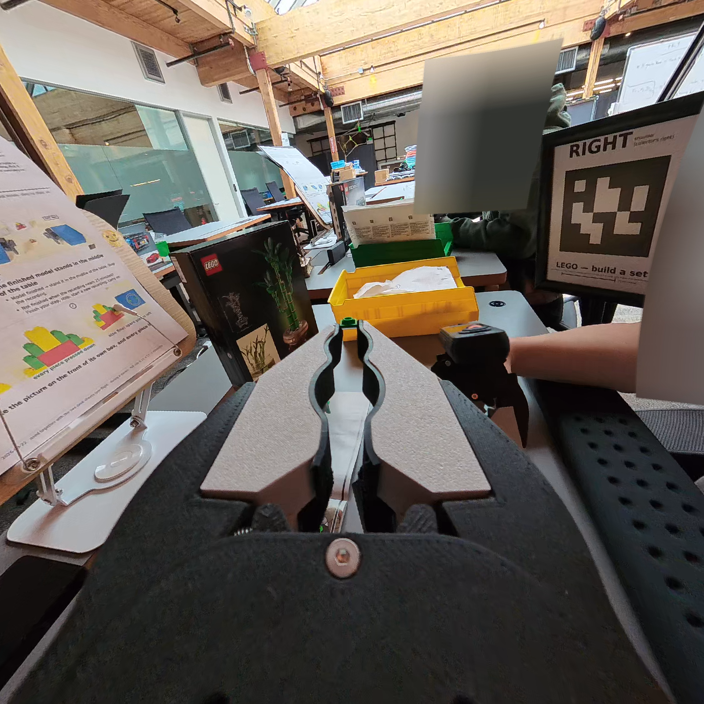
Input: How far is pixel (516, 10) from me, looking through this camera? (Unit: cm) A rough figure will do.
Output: The depth is 486 centimeters.
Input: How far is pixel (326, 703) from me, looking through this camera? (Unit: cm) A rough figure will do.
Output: The depth is 4 centimeters.
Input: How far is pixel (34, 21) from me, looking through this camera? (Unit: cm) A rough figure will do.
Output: The depth is 321 centimeters.
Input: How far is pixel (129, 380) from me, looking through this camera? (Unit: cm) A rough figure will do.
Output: The depth is 37 centimeters.
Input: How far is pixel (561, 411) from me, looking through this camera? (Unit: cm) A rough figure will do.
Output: The depth is 37 centimeters.
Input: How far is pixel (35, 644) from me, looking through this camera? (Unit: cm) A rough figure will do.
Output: The depth is 28 centimeters.
